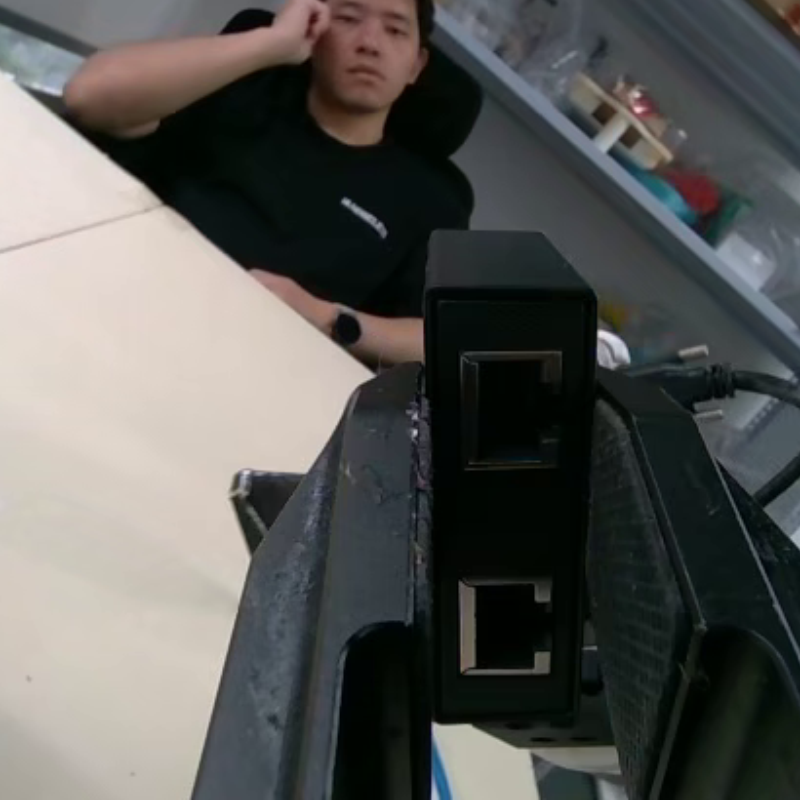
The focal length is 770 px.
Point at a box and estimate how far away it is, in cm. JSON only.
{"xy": [508, 488], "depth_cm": 8.9}
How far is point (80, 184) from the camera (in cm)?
59.5
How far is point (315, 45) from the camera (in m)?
1.060
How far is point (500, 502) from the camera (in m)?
0.089
